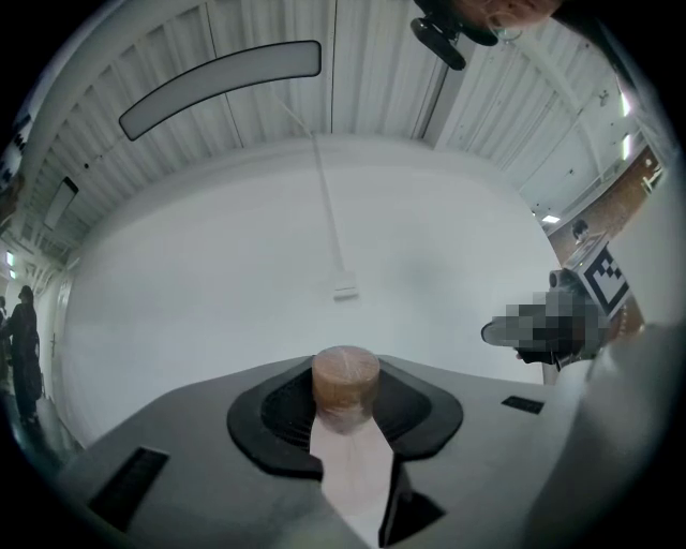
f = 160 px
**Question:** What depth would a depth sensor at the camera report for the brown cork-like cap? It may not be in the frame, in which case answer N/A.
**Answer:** 74 millimetres

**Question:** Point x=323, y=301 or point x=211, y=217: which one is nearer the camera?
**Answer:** Point x=323, y=301

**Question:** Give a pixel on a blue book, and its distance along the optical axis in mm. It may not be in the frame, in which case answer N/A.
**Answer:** N/A

